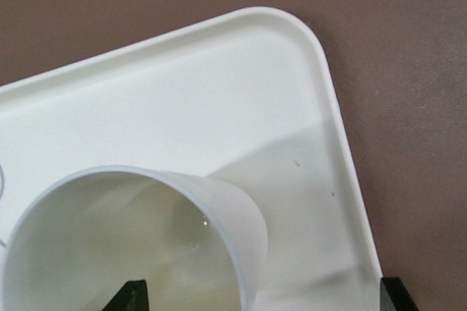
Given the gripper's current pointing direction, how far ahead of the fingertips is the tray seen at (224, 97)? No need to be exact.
4 cm.
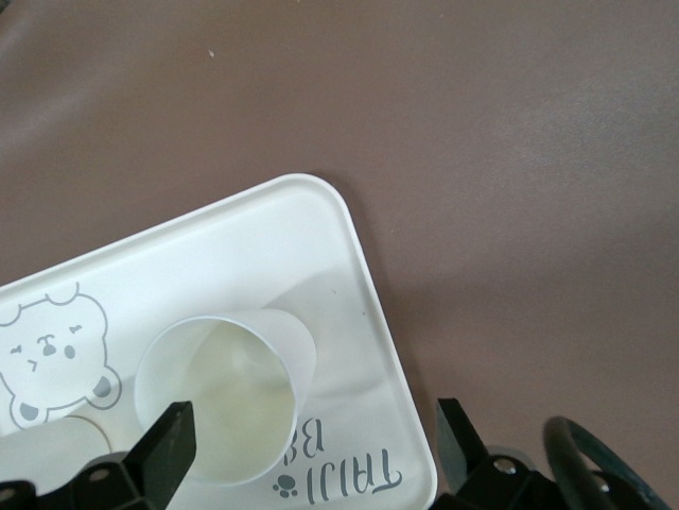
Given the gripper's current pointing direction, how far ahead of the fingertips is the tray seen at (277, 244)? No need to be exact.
10 cm.
